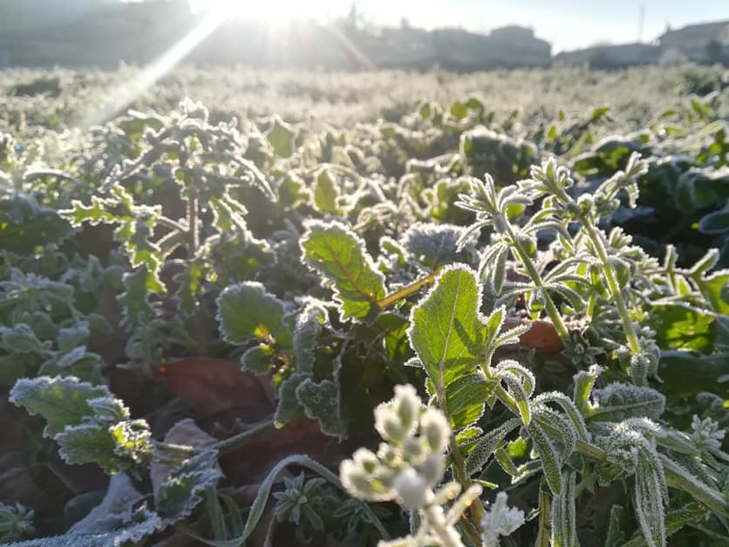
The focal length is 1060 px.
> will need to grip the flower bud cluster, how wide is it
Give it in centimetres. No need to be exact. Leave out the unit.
2
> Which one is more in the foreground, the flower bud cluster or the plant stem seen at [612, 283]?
flower bud cluster
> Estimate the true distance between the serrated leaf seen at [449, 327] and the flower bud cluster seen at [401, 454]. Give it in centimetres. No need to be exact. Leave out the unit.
9
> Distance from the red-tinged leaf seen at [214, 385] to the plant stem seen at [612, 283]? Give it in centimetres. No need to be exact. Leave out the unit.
19
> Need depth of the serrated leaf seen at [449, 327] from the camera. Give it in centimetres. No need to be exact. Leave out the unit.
32
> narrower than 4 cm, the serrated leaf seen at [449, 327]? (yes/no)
Yes
